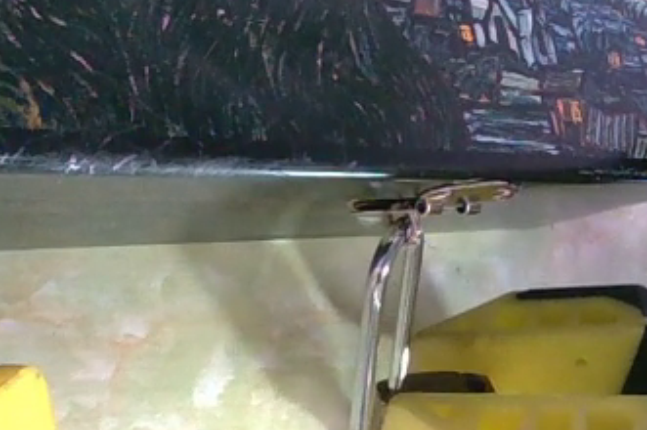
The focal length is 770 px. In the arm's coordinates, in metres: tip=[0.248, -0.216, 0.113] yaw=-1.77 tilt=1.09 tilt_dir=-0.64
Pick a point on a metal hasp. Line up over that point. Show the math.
Metal hasp: pixel (407, 217)
Where the gripper would land: (93, 394)
Offset right in the picture ≈ 0.035 m
Offset up in the picture ≈ 0.034 m
Picture right, in the arm's axes = (cos(yaw), sin(yaw)) = (cos(-1.77), sin(-1.77)) = (-0.198, -0.980)
Picture up, in the arm's axes = (-sin(yaw), cos(yaw)) = (0.980, -0.198)
Move = offset right × picture right + offset up × picture up = 0.035 × (-0.198, -0.980) + 0.034 × (0.980, -0.198) = (0.026, -0.041) m
Target = tip + move = (0.248, -0.216) + (0.026, -0.041) = (0.274, -0.257) m
Length of the move = √(0.026² + (-0.041)²) = 0.049 m
Lined up before the move (within 0.02 m)? 0.049 ≥ 0.02, so no
